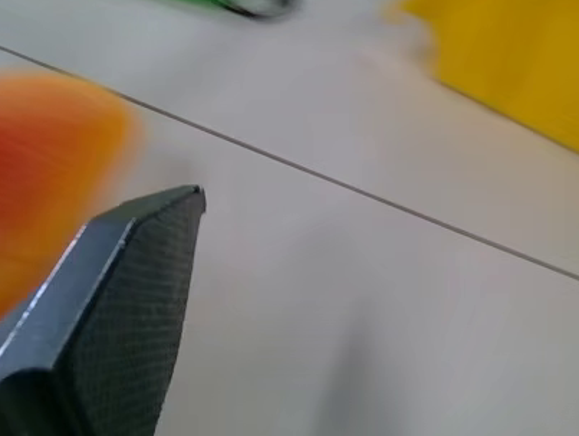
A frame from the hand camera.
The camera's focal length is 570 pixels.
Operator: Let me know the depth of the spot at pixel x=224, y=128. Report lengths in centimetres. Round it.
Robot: It's roughly 24 cm from the lens.
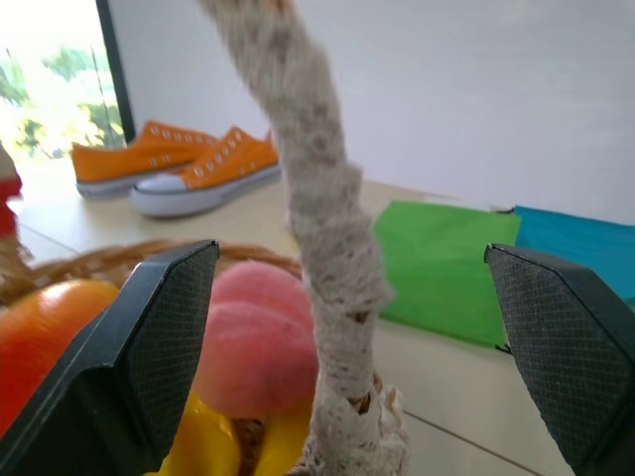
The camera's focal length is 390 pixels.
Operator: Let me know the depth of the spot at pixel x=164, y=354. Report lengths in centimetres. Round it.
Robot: It's roughly 7 cm from the lens.
